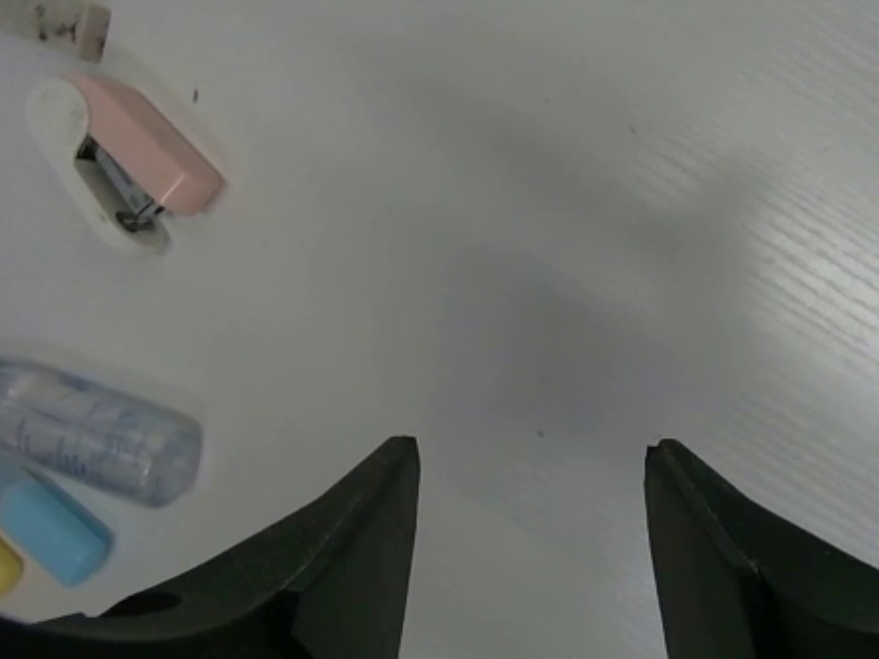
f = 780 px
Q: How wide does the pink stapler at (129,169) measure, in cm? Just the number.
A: 4.2
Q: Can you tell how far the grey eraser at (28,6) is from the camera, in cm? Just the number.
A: 28.5
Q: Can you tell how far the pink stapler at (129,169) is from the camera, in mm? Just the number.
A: 266
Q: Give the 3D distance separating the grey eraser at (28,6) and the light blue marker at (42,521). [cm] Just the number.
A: 19.8
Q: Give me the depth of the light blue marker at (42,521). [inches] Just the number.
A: 12.2
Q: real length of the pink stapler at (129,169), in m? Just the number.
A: 0.062
